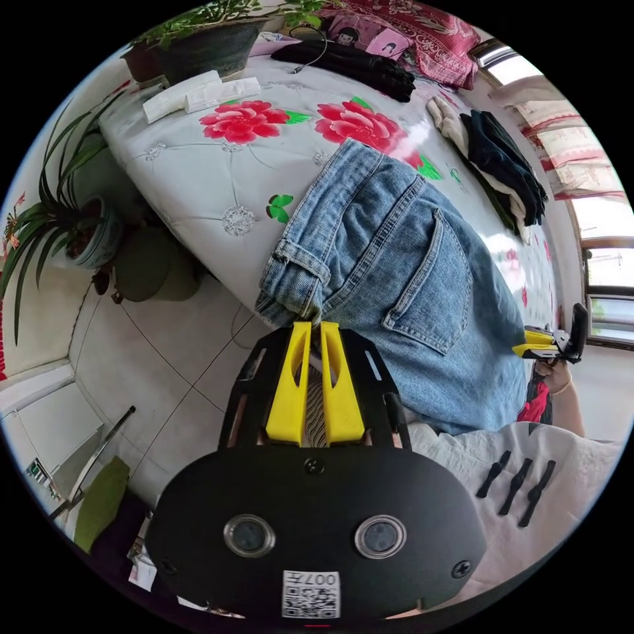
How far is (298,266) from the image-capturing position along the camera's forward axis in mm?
151

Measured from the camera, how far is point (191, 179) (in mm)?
160

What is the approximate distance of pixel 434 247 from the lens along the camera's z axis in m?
0.189

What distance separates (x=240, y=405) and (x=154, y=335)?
3.914ft

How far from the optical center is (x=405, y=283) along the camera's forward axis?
0.627 ft

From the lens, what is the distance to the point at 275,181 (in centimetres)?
19.0

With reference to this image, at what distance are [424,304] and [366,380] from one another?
0.169 meters

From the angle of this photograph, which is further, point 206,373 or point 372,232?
point 206,373

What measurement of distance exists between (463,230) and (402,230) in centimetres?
11.7

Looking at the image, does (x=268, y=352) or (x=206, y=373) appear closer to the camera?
(x=268, y=352)

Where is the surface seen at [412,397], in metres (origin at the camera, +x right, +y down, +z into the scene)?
(0.123, 0.098, 0.214)

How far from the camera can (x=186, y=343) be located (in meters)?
0.913

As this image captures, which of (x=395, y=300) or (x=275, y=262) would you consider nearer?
(x=275, y=262)

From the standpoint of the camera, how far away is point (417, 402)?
0.216 m

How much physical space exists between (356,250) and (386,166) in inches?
4.95

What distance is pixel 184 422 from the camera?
0.868 metres

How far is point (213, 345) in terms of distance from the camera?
979 millimetres

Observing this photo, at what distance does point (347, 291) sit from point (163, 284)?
77.5cm

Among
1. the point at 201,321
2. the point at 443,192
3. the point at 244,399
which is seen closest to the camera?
the point at 244,399

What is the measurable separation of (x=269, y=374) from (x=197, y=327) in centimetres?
109.7

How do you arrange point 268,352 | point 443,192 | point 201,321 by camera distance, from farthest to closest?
point 201,321, point 443,192, point 268,352

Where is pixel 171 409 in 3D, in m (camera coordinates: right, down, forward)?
(-0.898, 0.521, 0.841)

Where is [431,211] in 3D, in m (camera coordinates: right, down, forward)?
(0.145, -0.144, 0.188)
